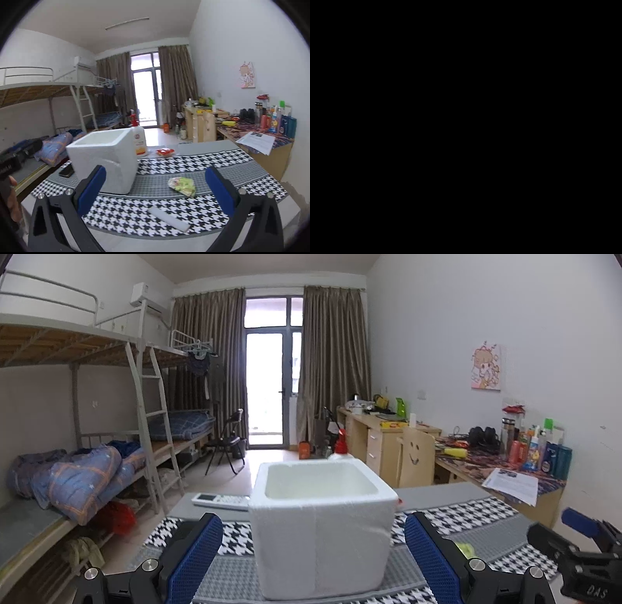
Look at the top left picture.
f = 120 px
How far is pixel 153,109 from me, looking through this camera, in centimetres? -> 398.5 cm
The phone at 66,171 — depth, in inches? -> 16.0 in
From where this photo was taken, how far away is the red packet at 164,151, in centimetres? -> 52.8 cm
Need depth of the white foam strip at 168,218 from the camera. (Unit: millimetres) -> 217 mm
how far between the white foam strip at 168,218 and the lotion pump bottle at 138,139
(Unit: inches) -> 14.3 in
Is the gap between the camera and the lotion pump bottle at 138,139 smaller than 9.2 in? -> nope
